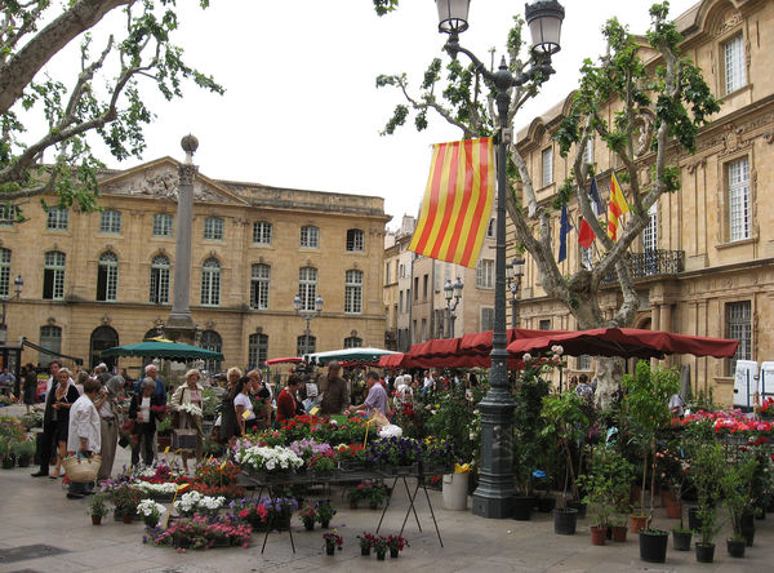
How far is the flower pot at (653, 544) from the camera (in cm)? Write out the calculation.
Edge pixels: (653, 529), (653, 563)
Real size ≈ 32.6 cm
Size in pixels = 563 - 529 = 34 px
Focal length ≈ 750 px
Depth = focal length · real size / size in pixels = 750 · 32.6 / 34 = 719.1 cm
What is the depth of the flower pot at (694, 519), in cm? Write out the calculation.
Edge pixels: (693, 506), (696, 532)
Real size ≈ 29.0 cm
Size in pixels = √((696 - 693)² + (532 - 506)²) = 26 px
Depth = focal length · real size / size in pixels = 750 · 29.0 / 26 = 836.5 cm
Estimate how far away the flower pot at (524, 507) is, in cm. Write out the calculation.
Edge pixels: (522, 494), (522, 520)
Real size ≈ 31.7 cm
Size in pixels = 520 - 494 = 26 px
Depth = focal length · real size / size in pixels = 750 · 31.7 / 26 = 914.4 cm
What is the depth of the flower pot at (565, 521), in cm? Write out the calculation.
Edge pixels: (565, 507), (565, 535)
Real size ≈ 30.9 cm
Size in pixels = 535 - 507 = 28 px
Depth = focal length · real size / size in pixels = 750 · 30.9 / 28 = 827.7 cm
